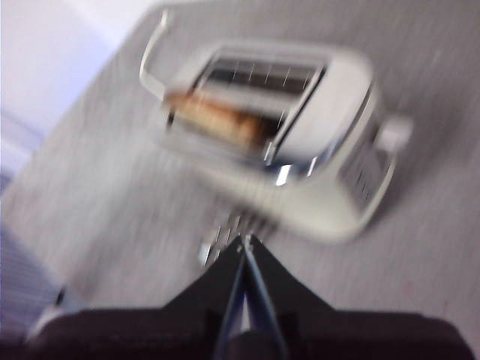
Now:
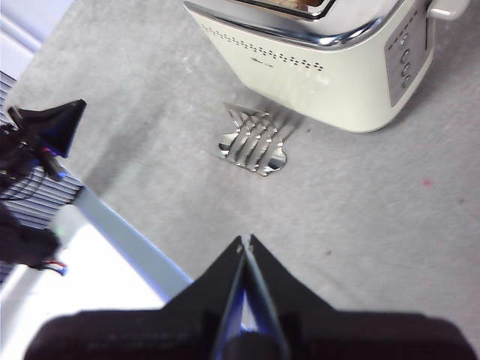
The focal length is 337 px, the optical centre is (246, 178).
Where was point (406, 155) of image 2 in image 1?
[384, 264]
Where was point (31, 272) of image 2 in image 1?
out of view
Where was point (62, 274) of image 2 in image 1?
out of view
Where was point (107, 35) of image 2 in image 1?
[98, 140]
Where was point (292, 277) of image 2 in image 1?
on the gripper
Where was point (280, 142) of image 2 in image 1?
hidden
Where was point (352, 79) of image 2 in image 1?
[313, 202]
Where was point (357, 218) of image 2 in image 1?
hidden
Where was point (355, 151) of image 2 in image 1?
[334, 259]
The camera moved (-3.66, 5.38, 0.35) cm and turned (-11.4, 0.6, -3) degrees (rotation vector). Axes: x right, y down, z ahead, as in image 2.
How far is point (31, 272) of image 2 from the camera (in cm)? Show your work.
Match in image 1: out of view, so can't triangulate
Estimated depth ≈ 63.2 cm
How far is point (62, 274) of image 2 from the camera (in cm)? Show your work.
Match in image 1: out of view, so can't triangulate
Estimated depth ≈ 59.8 cm
